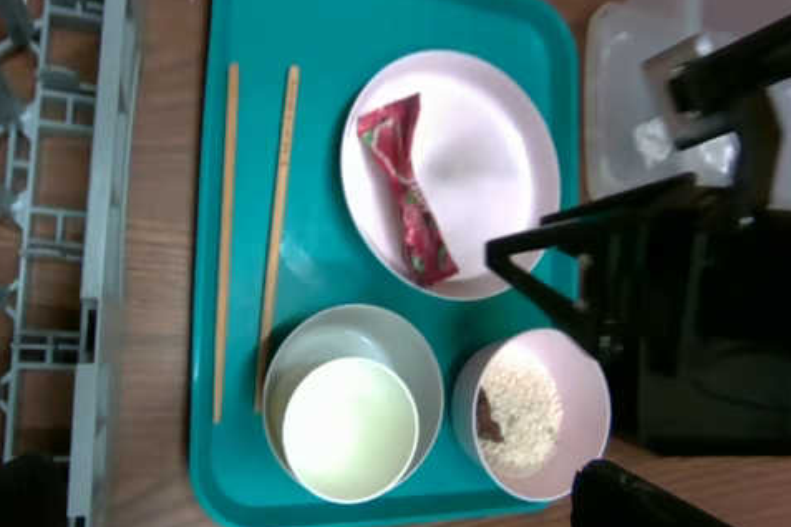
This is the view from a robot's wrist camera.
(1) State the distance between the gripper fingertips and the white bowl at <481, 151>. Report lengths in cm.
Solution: 38.2
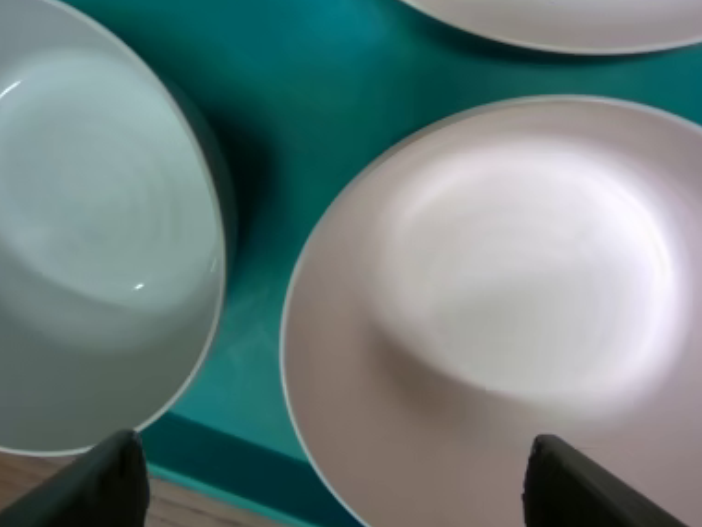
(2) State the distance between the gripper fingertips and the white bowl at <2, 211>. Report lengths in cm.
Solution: 15.4
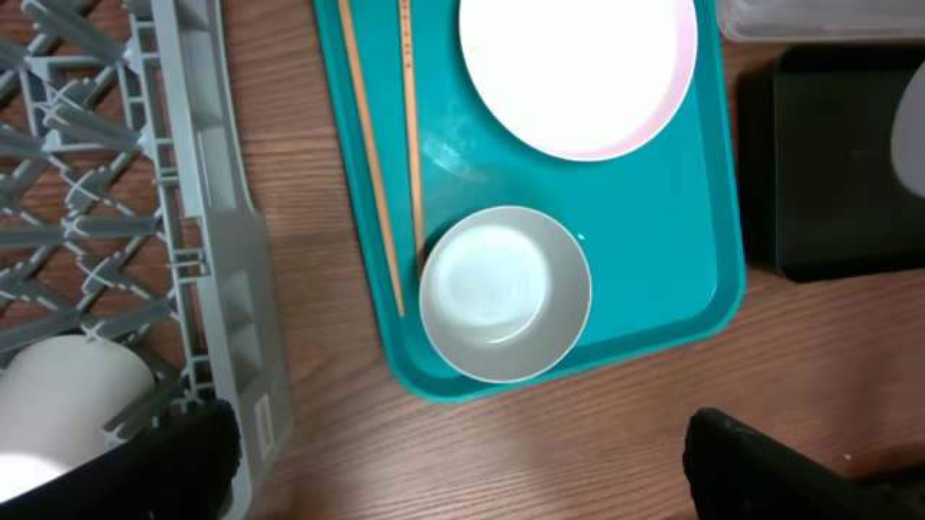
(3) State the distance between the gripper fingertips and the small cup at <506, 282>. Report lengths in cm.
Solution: 26.7
